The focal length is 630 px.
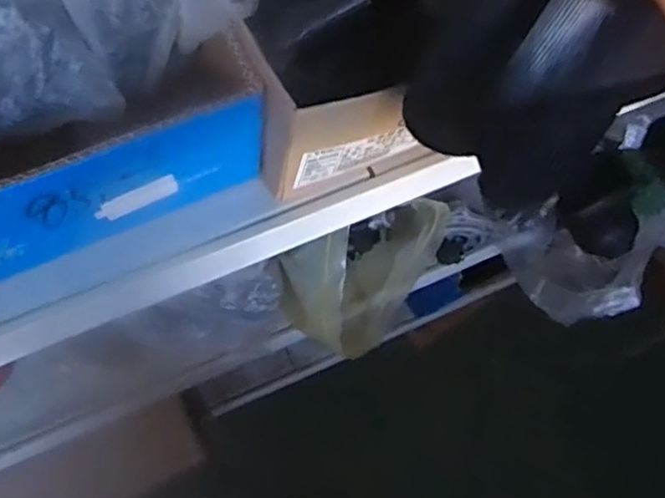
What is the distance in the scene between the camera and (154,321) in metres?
0.67

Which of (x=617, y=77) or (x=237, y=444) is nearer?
(x=617, y=77)

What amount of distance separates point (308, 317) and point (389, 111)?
33.5 centimetres

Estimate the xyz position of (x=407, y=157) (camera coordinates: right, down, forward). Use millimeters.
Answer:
(53, -66, 469)

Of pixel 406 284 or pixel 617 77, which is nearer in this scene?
pixel 617 77

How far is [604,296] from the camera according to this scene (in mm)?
716

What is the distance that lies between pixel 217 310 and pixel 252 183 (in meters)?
0.28

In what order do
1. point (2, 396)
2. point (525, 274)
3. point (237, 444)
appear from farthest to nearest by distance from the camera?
1. point (237, 444)
2. point (525, 274)
3. point (2, 396)

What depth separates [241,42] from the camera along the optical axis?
37.2 centimetres

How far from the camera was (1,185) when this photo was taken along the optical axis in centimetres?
31.9

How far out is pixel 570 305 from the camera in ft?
2.53

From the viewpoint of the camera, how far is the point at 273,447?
1095 millimetres

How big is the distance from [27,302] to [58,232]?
0.07m

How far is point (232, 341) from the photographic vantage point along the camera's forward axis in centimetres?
73.8

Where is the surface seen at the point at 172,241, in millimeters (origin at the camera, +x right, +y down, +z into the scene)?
(-115, -5, 444)

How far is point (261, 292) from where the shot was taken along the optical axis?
685mm

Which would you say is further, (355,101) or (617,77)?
(355,101)

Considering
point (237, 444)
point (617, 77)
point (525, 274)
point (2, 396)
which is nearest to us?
point (617, 77)

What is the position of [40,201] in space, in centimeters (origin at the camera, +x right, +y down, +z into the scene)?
(-16.7, -2.7, 34.5)

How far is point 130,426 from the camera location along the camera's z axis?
2.802 ft

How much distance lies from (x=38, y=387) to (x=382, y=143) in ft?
1.68

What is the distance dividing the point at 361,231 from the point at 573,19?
19.66 inches

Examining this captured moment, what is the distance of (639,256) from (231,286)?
1.674 feet
